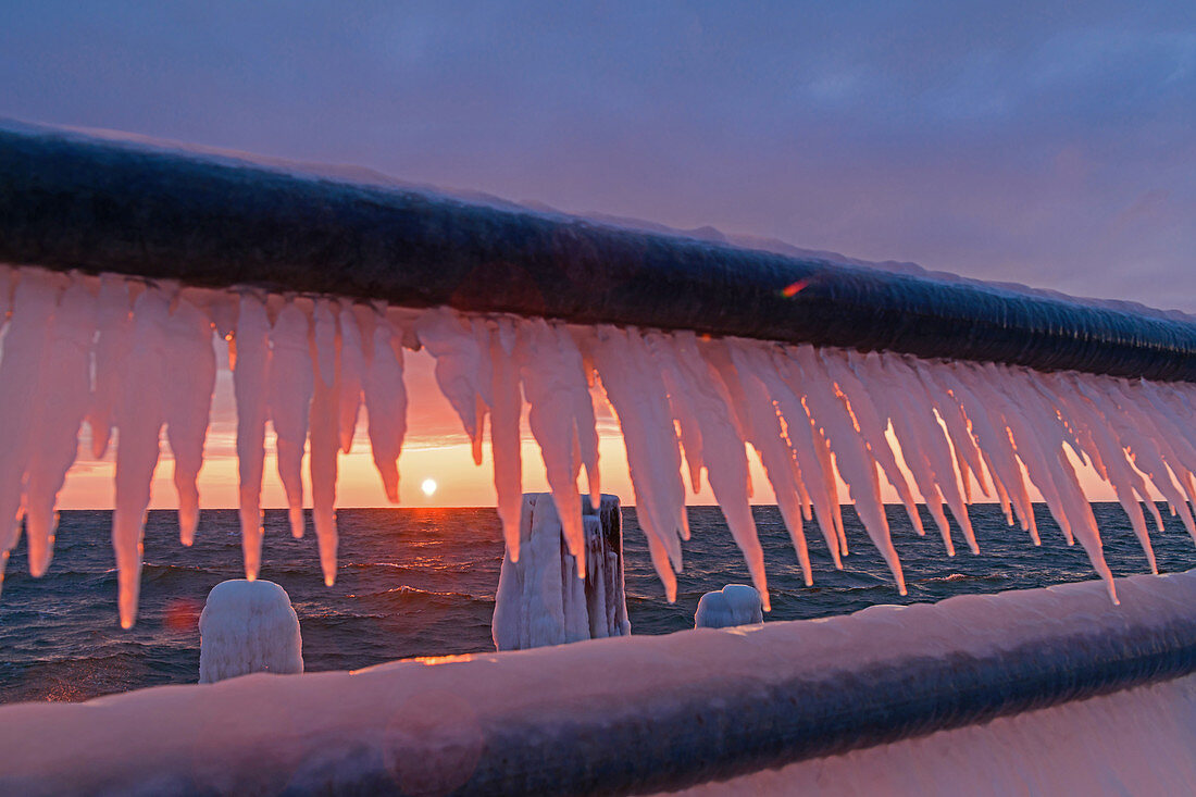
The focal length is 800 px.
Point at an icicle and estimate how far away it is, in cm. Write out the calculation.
Position in the image: (139, 444)
Edges: (122, 626), (153, 288)
Size in pixels = √((153 - 122)² + (626 - 288)²) = 339 px
Physical size ≈ 20.0 cm
Distance = focal length · physical size / size in pixels = 800 · 20.0 / 339 = 47.2 cm
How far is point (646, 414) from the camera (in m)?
0.560
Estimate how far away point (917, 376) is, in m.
0.664
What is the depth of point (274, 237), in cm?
47.0
